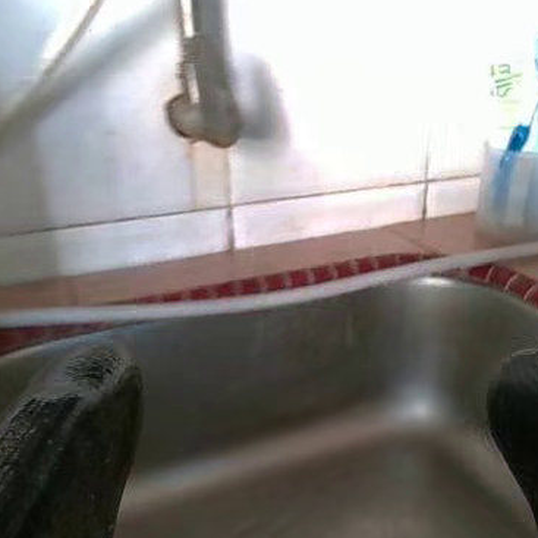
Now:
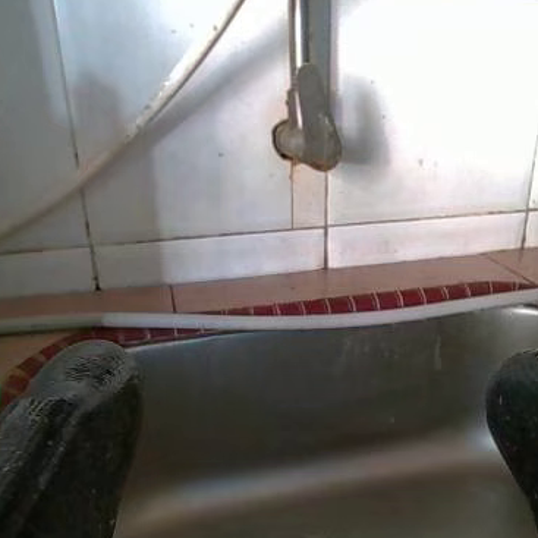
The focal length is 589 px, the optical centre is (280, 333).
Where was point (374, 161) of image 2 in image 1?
[275, 136]
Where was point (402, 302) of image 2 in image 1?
[312, 279]
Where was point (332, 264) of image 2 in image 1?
[238, 245]
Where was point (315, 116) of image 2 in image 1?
[212, 90]
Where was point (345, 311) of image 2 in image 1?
[255, 292]
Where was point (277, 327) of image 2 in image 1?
[187, 314]
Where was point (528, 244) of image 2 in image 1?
[429, 214]
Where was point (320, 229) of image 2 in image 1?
[223, 209]
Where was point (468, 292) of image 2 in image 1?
[375, 265]
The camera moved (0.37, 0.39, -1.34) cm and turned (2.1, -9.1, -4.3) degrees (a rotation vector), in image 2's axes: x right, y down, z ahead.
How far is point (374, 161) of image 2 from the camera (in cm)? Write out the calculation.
Same point in image 1: (275, 136)
Lens distortion: small
With the camera's turn undone = (275, 136) rotated by (-2.1, 9.1, 4.3) degrees = (383, 161)
Parallax in x = 383 - 374 = 9 px, too small to triangulate
Estimated depth ~ 48.0 cm
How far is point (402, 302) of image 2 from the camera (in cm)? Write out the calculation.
Same point in image 1: (312, 279)
Lens distortion: small
With the camera's turn undone = (312, 279) rotated by (-2.1, 9.1, 4.3) degrees = (410, 306)
Parallax in x = 410 - 402 = 8 px, too small to triangulate
Estimated depth ~ 44.7 cm
